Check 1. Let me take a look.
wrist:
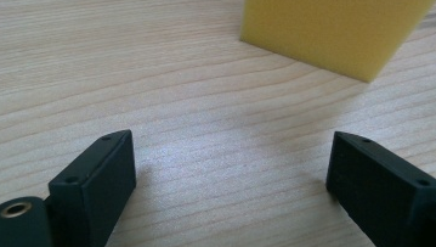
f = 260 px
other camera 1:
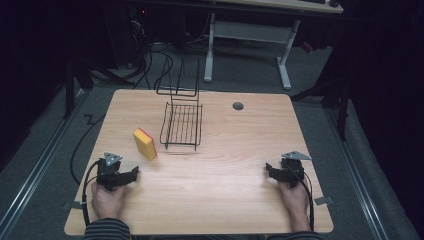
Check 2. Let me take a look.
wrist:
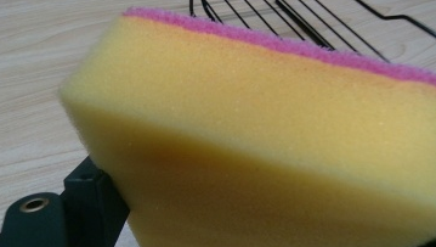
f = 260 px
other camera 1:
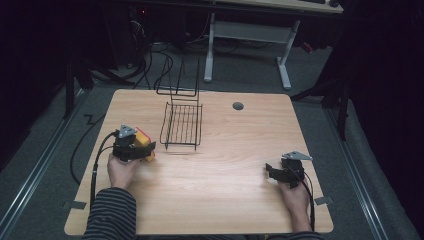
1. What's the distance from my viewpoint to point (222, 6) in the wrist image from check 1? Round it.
Roughly 16 centimetres.
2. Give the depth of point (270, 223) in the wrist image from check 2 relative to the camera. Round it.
Roughly 6 centimetres.
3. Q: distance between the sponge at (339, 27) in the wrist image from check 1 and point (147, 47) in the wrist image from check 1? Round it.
Roughly 9 centimetres.
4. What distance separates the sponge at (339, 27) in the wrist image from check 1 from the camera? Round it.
Roughly 12 centimetres.
